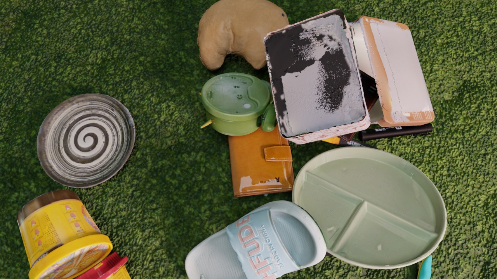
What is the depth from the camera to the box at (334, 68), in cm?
55.8
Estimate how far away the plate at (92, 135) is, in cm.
65.1
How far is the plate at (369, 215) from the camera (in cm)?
56.2
